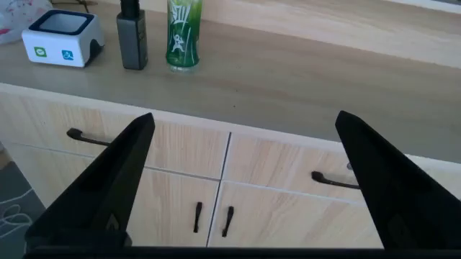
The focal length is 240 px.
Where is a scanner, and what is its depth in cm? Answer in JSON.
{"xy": [61, 39], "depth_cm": 41.5}
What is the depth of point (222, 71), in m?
0.530
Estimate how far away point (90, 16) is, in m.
0.476
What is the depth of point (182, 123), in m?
0.404
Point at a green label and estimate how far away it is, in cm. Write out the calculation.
Location: (183, 36)
Endpoints: (168, 34), (198, 35)
Size in the image = √((198 - 168)² + (35 - 34)²) = 30 px
Physical size ≈ 5.8 cm
Depth = focal length · physical size / size in the image = 240 · 5.8 / 30 = 46.4 cm
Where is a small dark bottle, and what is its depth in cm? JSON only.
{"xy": [132, 39], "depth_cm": 42.6}
